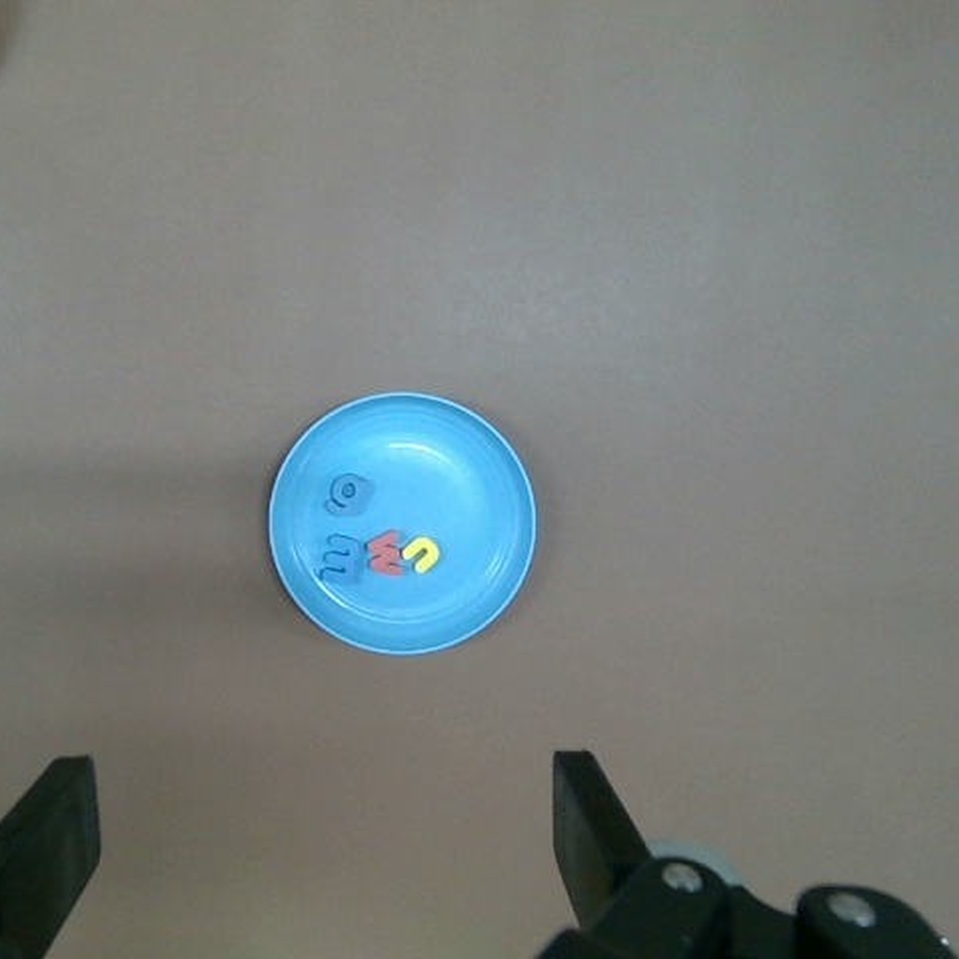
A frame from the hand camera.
Q: how wide is the blue plate, more than 30 centimetres?
A: no
